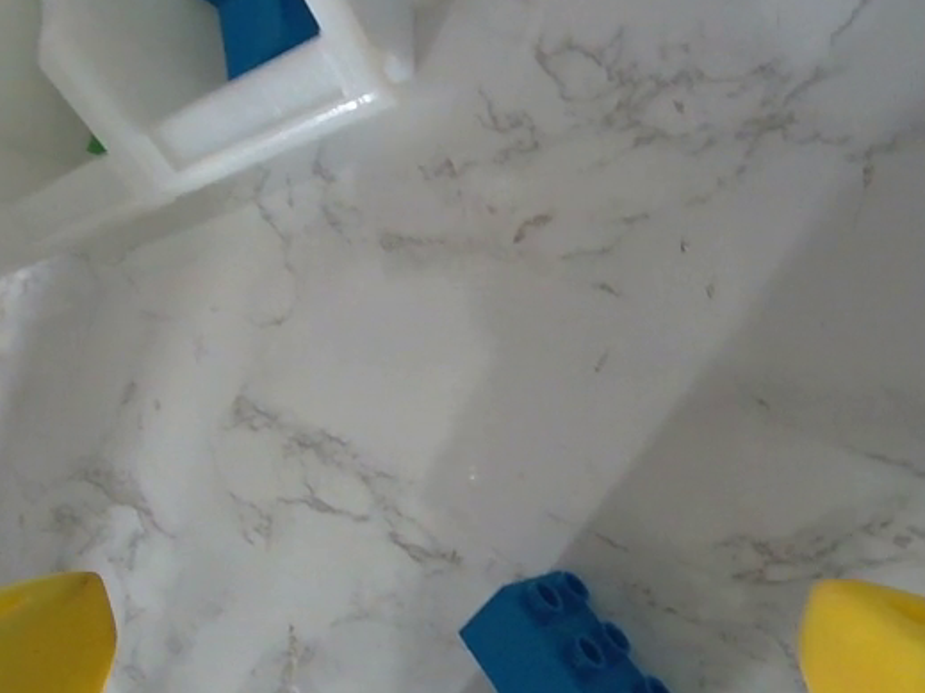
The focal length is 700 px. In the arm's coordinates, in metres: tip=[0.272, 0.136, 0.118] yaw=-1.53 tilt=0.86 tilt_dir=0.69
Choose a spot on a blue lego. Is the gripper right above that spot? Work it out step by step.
Blue lego: pixel (556, 665)
Where the gripper would land: (697, 558)
Error right in the image ≈ -0.024 m
Error up in the image ≈ -0.023 m
Image right, in the arm's axes = (cos(yaw), sin(yaw)) = (cos(-1.53), sin(-1.53)) = (0.041, -0.999)
Image up, in the arm's axes = (-sin(yaw), cos(yaw)) = (0.999, 0.041)
Move = error right × image right + error up × image up = -0.024 × (0.041, -0.999) + (-0.023) × (0.999, 0.041) = (-0.024, 0.023) m
New position = tip + move = (0.272, 0.136) + (-0.024, 0.023) = (0.248, 0.159) m
Length of the move = √((-0.024)² + 0.023²) = 0.033 m
Lined up (within 0.02 m)? 0.033 ≥ 0.02, so no
